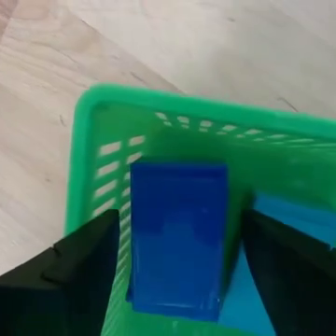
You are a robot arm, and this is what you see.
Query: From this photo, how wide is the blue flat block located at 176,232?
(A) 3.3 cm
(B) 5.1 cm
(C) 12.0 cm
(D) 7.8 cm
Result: A
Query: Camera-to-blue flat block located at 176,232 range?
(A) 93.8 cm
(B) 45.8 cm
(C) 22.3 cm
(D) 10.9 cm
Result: D
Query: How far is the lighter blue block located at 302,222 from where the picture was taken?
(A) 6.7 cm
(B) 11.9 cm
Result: B
